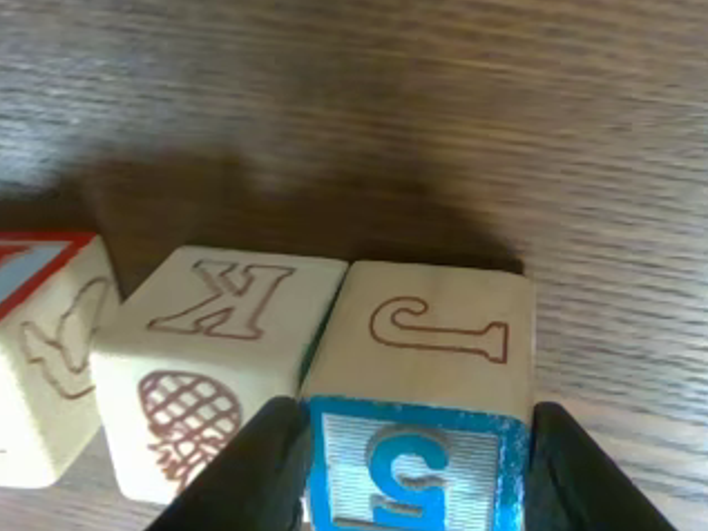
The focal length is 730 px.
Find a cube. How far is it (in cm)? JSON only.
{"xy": [421, 378], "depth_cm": 9.3}
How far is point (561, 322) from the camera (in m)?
0.120
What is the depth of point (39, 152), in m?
0.124
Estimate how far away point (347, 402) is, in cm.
9.0
